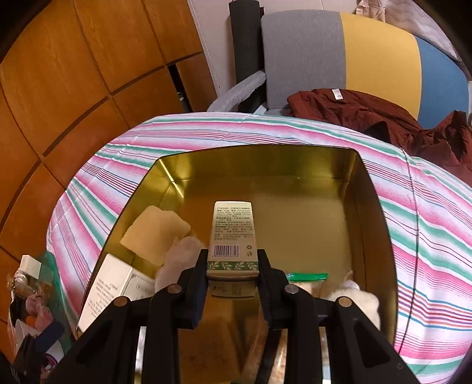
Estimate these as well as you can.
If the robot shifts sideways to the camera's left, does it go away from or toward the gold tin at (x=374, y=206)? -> Away from
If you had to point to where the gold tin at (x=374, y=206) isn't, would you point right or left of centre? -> Left
